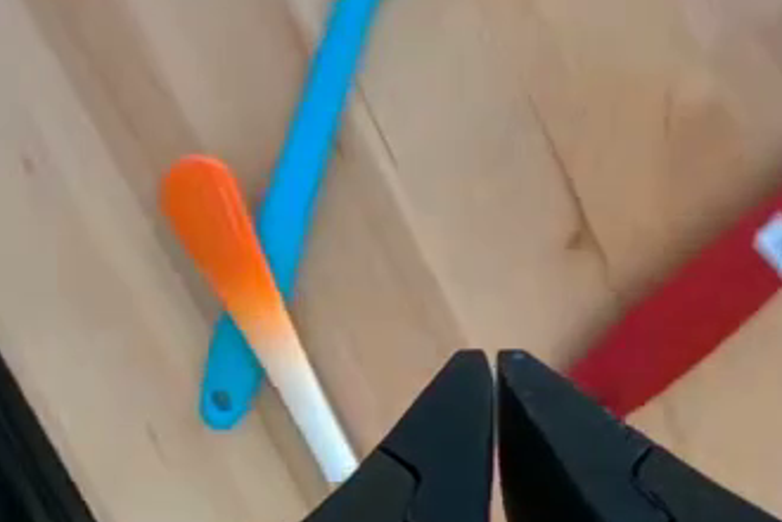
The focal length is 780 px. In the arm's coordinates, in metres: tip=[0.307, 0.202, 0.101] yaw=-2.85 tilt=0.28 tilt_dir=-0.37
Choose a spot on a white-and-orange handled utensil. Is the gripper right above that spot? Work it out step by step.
White-and-orange handled utensil: at (207, 214)
Going straight down, the gripper lands at: (557, 252)
Error right in the image ≈ -0.094 m
Error up in the image ≈ 0.009 m
Image right, in the arm's axes = (cos(yaw), sin(yaw)) = (cos(-2.85), sin(-2.85)) = (-0.958, -0.287)
Image up, in the arm's axes = (-sin(yaw), cos(yaw)) = (0.287, -0.958)
Move = error right × image right + error up × image up = -0.094 × (-0.958, -0.287) + 0.009 × (0.287, -0.958) = (0.093, 0.018) m
New position = tip + move = (0.307, 0.202) + (0.093, 0.018) = (0.400, 0.220) m
Length of the move = √(0.093² + 0.018²) = 0.095 m
Lined up (within 0.02 m)? 0.095 ≥ 0.02, so no
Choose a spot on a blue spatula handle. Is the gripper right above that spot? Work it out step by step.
Blue spatula handle: at (233, 371)
Going straight down, the gripper lands at: (557, 252)
Error right in the image ≈ -0.092 m
Error up in the image ≈ -0.038 m
Image right, in the arm's axes = (cos(yaw), sin(yaw)) = (cos(-2.85), sin(-2.85)) = (-0.958, -0.287)
Image up, in the arm's axes = (-sin(yaw), cos(yaw)) = (0.287, -0.958)
Move = error right × image right + error up × image up = -0.092 × (-0.958, -0.287) + (-0.038) × (0.287, -0.958) = (0.077, 0.063) m
New position = tip + move = (0.307, 0.202) + (0.077, 0.063) = (0.384, 0.265) m
Length of the move = √(0.077² + 0.063²) = 0.099 m
Lined up (within 0.02 m)? 0.099 ≥ 0.02, so no
